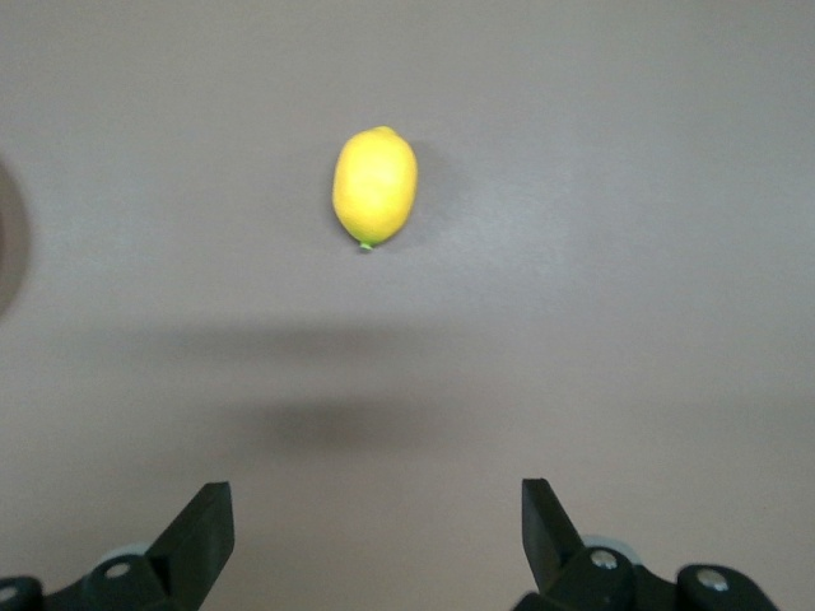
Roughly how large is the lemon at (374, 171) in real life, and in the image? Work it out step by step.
Real size ≈ 8.5 cm
Edges: (374, 127), (374, 245)
Size in the image = 245 - 127 = 118 px
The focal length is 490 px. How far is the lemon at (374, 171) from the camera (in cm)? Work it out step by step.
Distance from the camera = focal length · real size / size in the image = 490 · 8.5 / 118 = 35.3 cm
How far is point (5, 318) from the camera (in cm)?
41.5
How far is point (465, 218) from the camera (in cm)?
40.8
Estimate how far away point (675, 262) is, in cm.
40.9
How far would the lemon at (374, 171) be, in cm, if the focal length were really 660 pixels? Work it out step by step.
Distance from the camera = focal length · real size / size in the image = 660 · 8.5 / 118 = 47.5 cm
